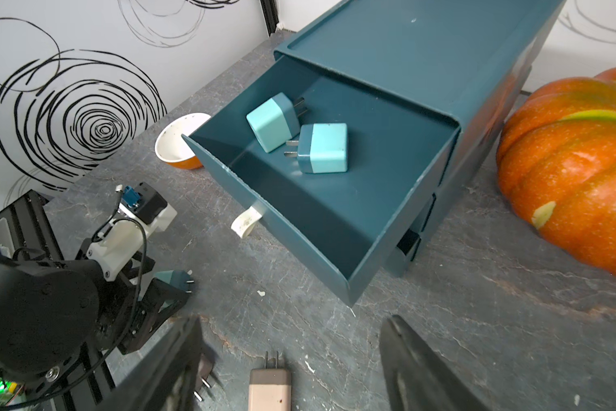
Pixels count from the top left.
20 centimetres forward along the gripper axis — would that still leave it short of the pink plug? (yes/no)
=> No
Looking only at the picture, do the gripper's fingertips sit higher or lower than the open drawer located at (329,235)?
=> Lower
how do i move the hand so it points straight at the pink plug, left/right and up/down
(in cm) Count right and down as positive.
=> (-2.2, 21.8)
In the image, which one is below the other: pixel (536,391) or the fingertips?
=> Pixel (536,391)
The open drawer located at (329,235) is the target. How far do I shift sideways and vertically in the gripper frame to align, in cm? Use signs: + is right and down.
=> (3.1, 5.5)
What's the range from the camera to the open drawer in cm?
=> 22.4
